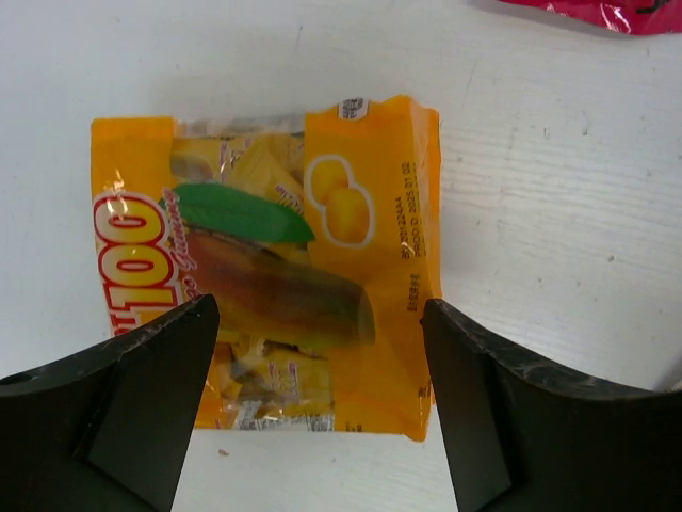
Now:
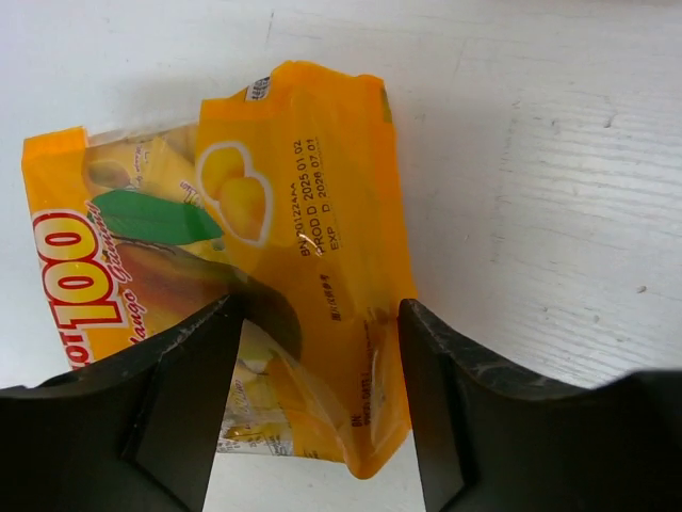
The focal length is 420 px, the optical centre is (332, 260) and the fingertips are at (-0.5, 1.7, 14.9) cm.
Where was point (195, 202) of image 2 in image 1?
[289, 204]
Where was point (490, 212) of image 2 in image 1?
[496, 203]
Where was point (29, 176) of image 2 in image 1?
[97, 157]
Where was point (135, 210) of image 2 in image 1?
[226, 204]
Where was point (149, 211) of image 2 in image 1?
[242, 207]
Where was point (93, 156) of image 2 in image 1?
[176, 146]
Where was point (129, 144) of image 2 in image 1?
[214, 140]
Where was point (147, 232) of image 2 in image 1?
[232, 225]
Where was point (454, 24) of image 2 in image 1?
[467, 48]
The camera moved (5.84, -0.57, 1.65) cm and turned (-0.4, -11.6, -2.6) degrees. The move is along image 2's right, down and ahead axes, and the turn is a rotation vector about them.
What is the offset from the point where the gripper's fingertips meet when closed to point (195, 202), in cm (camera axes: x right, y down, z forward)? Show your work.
Same point in image 1: (289, 204)
Lens distortion: small
Without the rotation = (289, 204) rotated by (0.4, 11.6, 2.6) degrees = (377, 201)
Shift in x = 377 - 195 = 182 px
Pixels from centre = 377 - 332 = 45 px
Depth = (focal length * move right - pixels from centre * move ahead) / shift = (420 * 5.84 - 45 * 1.65) / 182 = (2452.8 - 74.25) / 182 = 2378.55 / 182 = 13.1 cm
Right of the camera = (x - centre x) * depth / focal length = (195 - 332) * 13.1 / 420 = -4.3 cm
Down from the camera = (y - centre y) * depth / focal length = (202 - 260) * 13.1 / 420 = -1.8 cm
From the fingertips = (right, down, depth) - fingertips = (-4.3, -1.8, 13.1) - (-0.5, 1.7, 14.9) = (-3.8, -3.5, -1.8) cm
Between the fingers? no
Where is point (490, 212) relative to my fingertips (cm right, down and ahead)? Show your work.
Same point in image 1: (496, 203)
Lens distortion: small
Without the rotation = (496, 203) rotated by (0.4, 11.6, 2.6) degrees = (607, 204)
Shift in x = 607 - 490 = 117 px
Pixels from centre = 607 - 332 = 275 px
Depth = (focal length * move right - pixels from centre * move ahead) / shift = (420 * 5.84 - 275 * 1.65) / 117 = (2452.8 - 453.75) / 117 = 1999.05 / 117 = 17.1 cm
Right of the camera = (x - centre x) * depth / focal length = (490 - 332) * 17.1 / 420 = 6.4 cm
Down from the camera = (y - centre y) * depth / focal length = (212 - 260) * 17.1 / 420 = -2.0 cm
From the fingertips = (right, down, depth) - fingertips = (6.4, -2.0, 17.1) - (-0.5, 1.7, 14.9) = (6.9, -3.7, 2.2) cm
Between the fingers? no
